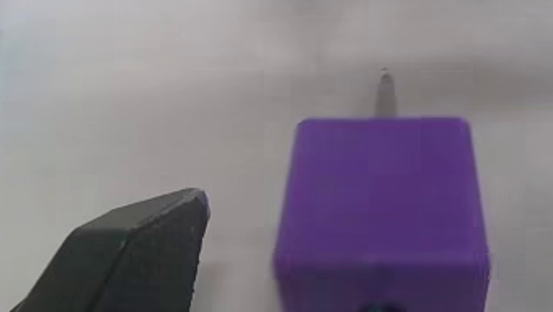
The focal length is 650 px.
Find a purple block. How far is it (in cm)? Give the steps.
Position in the image: (380, 229)
Edge pixels: (278, 240), (485, 240)
Size in the image = 485 - 278 = 207 px
Actual size ≈ 2.7 cm
Distance = focal length · actual size / size in the image = 650 · 2.7 / 207 = 8.5 cm
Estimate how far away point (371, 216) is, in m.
0.09
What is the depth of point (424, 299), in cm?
8.8
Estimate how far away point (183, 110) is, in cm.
14.7
